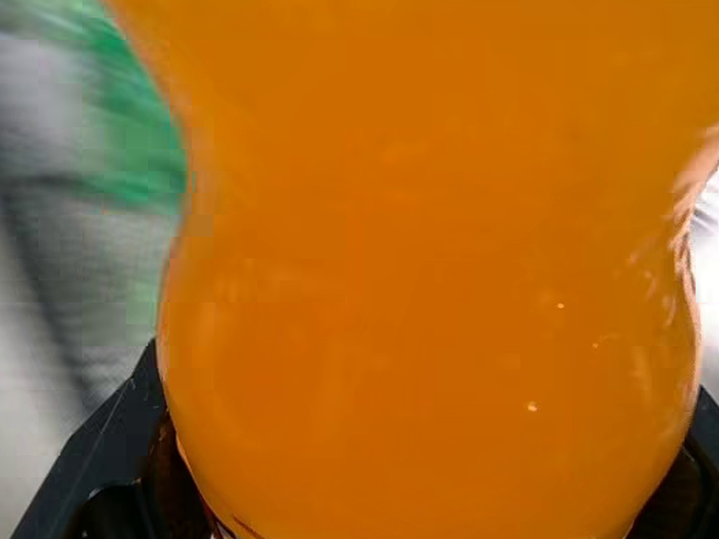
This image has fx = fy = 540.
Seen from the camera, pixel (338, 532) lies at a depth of 5.4 centimeters.
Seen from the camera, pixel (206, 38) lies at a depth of 4.9 centimeters.
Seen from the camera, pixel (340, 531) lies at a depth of 5.4 centimeters.
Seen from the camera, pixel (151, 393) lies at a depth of 6.7 centimeters.
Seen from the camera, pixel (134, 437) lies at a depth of 6.1 centimeters.
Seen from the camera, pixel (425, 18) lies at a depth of 4.2 centimeters.
